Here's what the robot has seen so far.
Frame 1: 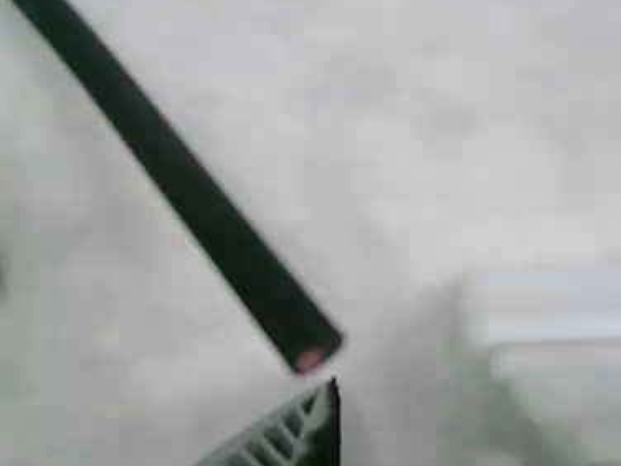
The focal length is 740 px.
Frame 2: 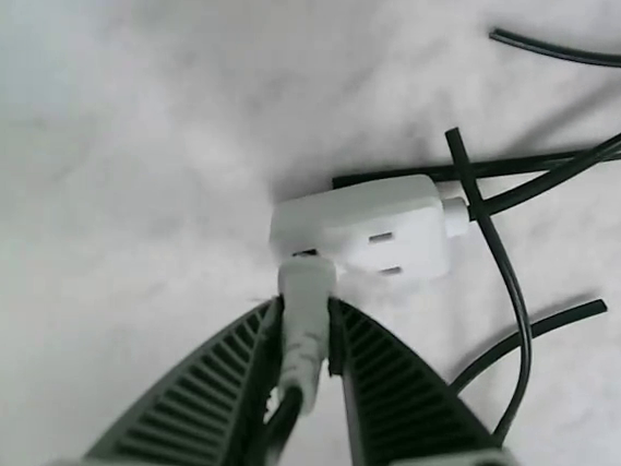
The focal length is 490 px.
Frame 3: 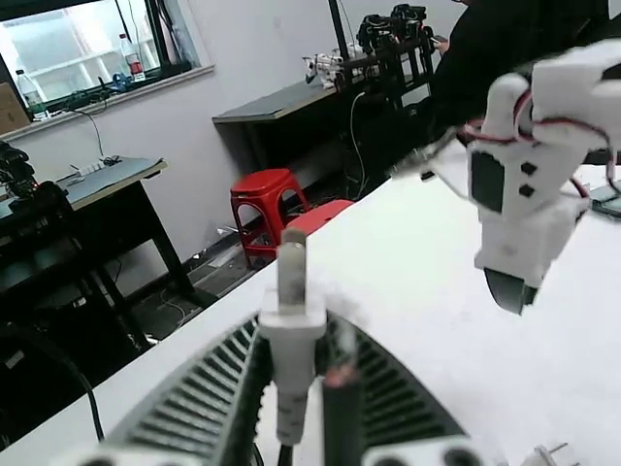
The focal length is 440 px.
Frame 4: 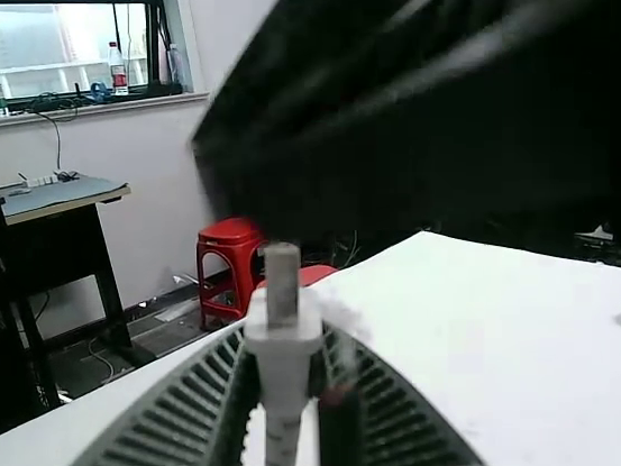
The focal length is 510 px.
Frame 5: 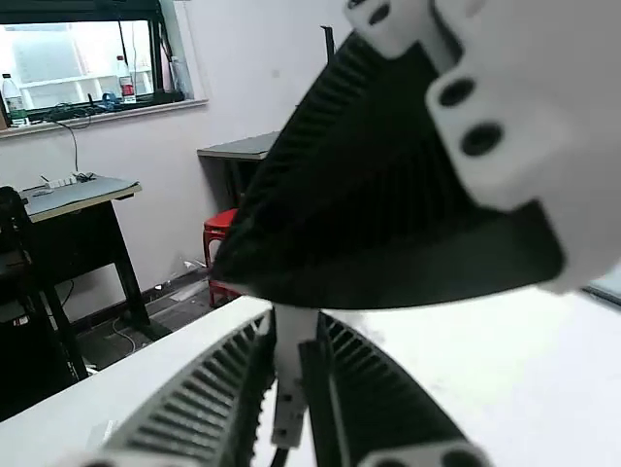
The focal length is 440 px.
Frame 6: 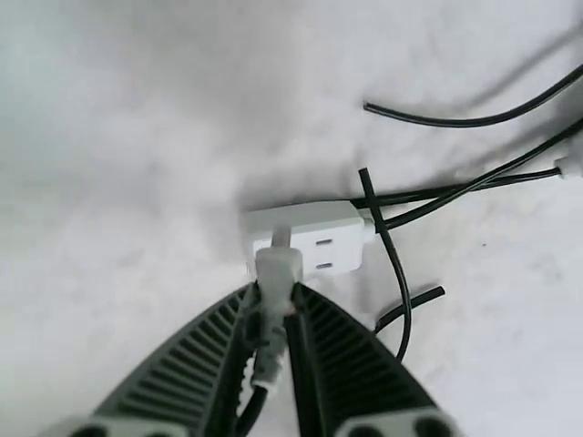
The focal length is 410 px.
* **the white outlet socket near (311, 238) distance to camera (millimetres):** 175
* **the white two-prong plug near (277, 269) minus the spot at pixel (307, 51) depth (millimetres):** -46
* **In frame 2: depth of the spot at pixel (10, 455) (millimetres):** 203
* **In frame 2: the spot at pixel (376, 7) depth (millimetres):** 139
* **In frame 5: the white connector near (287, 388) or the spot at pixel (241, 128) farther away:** spot at pixel (241, 128)
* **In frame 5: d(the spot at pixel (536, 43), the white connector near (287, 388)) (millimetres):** 96
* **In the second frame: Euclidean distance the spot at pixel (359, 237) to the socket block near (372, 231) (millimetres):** 4
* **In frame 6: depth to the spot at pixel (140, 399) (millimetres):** 84
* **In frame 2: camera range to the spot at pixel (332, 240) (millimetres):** 148
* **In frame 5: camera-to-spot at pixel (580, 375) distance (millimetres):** 382
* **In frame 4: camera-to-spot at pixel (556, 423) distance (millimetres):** 370
